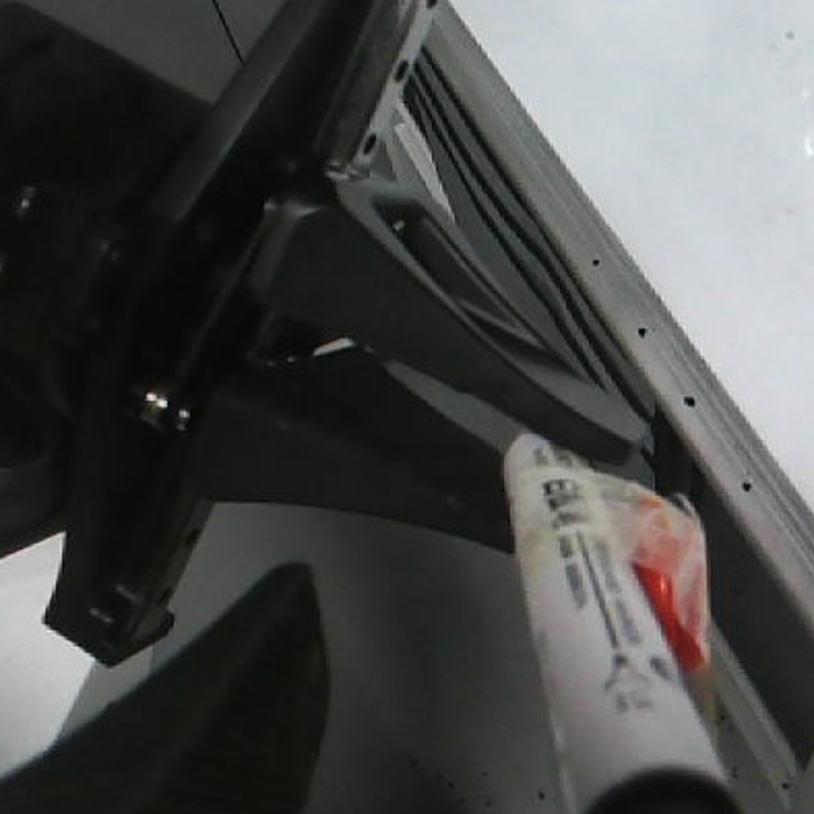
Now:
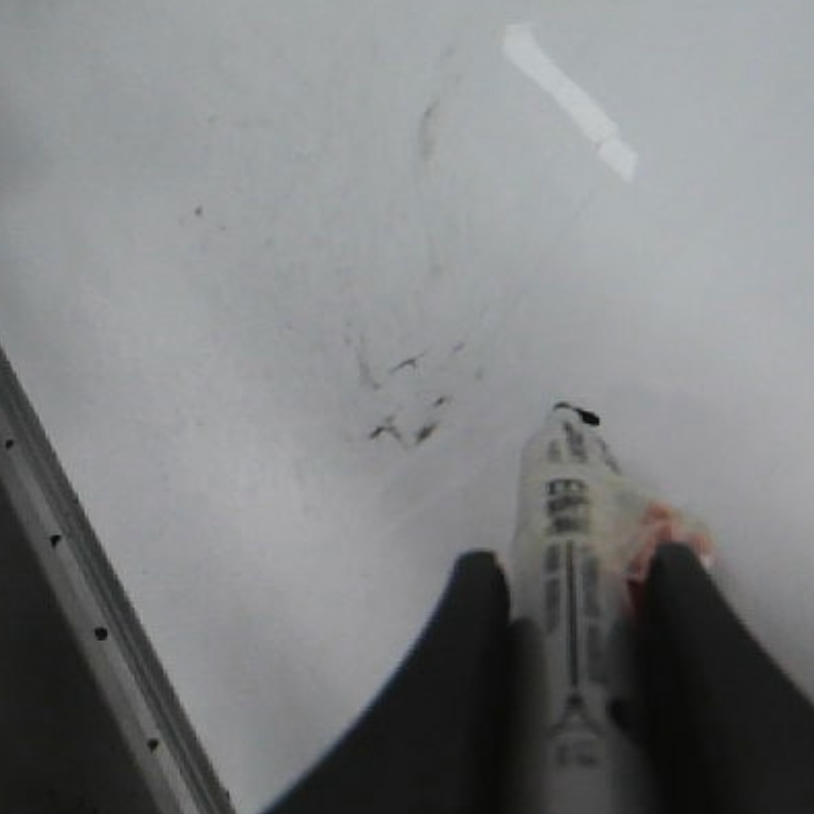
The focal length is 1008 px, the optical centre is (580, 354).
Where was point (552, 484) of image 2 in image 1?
moved
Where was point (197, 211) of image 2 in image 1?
[789, 36]
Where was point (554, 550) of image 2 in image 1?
moved
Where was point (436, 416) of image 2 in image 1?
out of view
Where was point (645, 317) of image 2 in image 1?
out of view
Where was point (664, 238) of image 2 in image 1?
out of view
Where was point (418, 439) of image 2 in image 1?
out of view
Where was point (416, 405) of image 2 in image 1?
out of view
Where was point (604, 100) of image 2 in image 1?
out of view
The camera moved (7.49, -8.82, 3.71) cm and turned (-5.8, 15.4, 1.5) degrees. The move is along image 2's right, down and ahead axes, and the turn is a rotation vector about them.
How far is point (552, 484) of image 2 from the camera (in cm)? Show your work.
In image 1: it moved, so can't triangulate
Depth ≈ 12.7 cm
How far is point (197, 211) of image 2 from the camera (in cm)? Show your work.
In image 1: (789, 36)
Lens distortion: small
With the camera's turn undone = (789, 36) rotated by (5.8, -15.4, -1.5) degrees = (508, -76)
Parallax in x = 508 − 197 = 311 px
Pixels from centre = 508 − 580 = -72 px
Depth = (focal length × move right − pixels from centre × move ahead) ÷ parallax = (1008 × 7.49 − (-72) × 3.71) ÷ 311 = (7549.92 − (-267.12)) ÷ 311 = 7817.04 ÷ 311 = 25.1 cm
